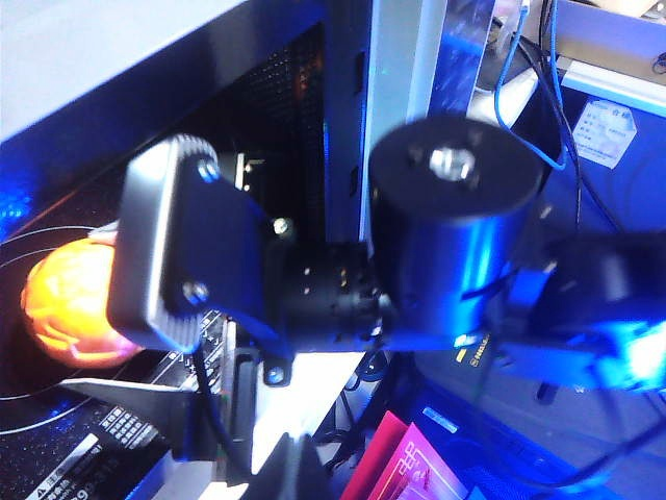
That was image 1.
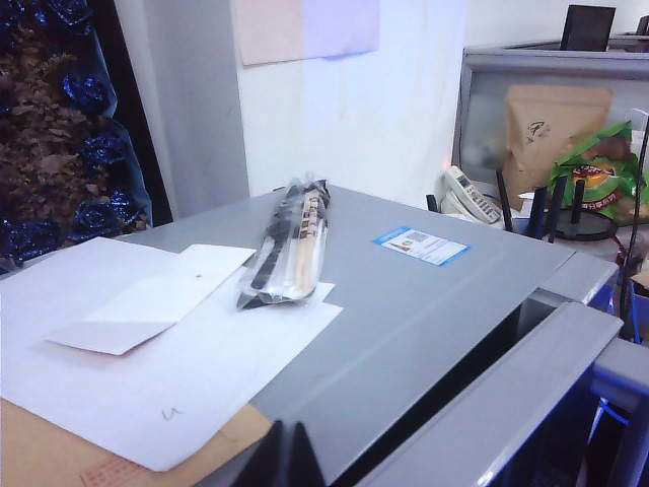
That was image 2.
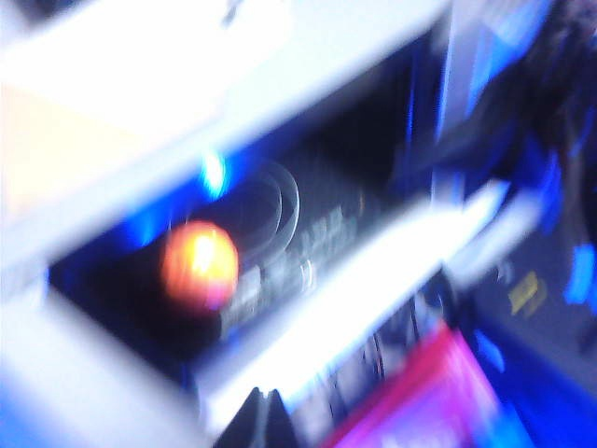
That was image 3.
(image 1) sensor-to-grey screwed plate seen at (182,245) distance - 15.1 cm
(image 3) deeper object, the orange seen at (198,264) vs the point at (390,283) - the point at (390,283)
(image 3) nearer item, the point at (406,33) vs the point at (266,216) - the point at (406,33)
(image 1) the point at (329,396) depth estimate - 36.0 cm
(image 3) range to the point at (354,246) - 45.7 cm
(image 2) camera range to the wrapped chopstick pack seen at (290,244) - 33.4 cm
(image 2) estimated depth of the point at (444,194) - 105.1 cm
